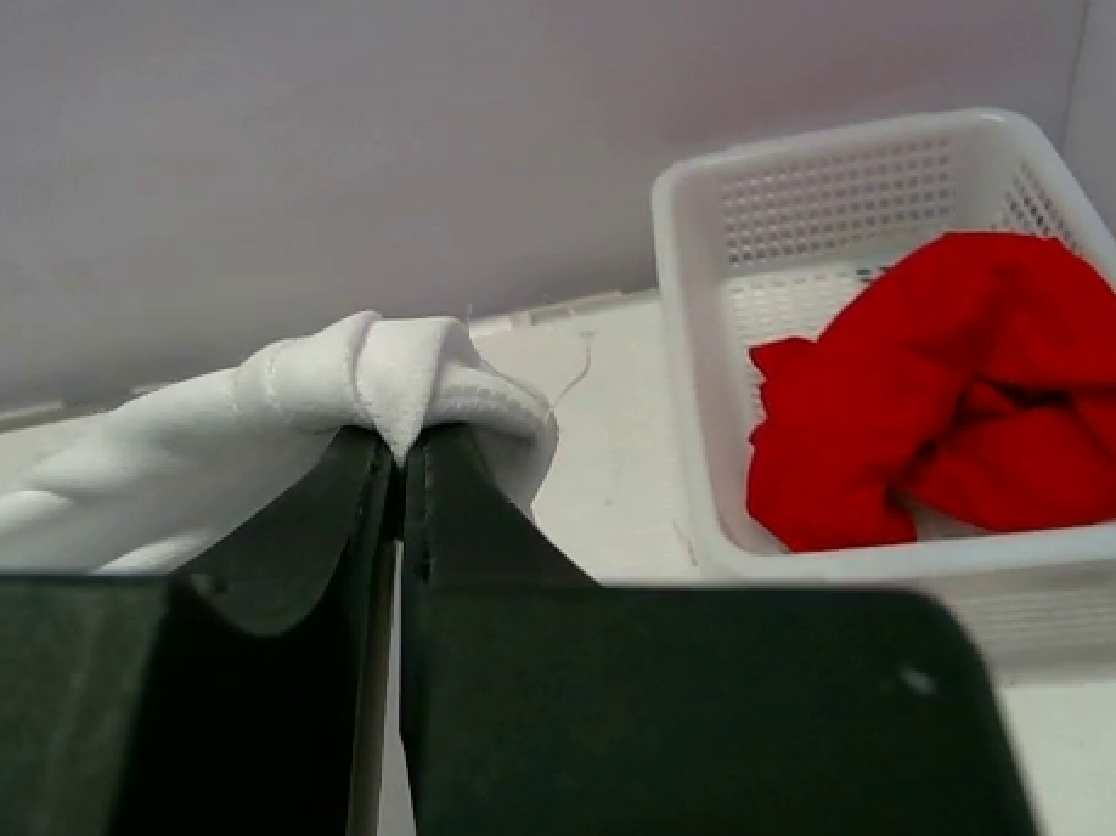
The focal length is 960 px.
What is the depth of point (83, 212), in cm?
75.8
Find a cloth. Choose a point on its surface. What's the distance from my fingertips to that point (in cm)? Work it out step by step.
Where the fingertips would meet: at (410, 414), depth ≈ 14.9 cm
Cloth: at (988, 390), depth ≈ 54.7 cm
Ahead = object depth - fingertip depth = 54.7 - 14.9 = 39.8 cm
Right of the fingertips ≈ 31.7 cm
Down from the fingertips ≈ 3.1 cm
Distance = √(ahead² + right² + down²) = √(39.8² + 31.7² + 3.1²) = 51.0 cm
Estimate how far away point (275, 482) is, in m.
0.145
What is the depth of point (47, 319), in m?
0.844
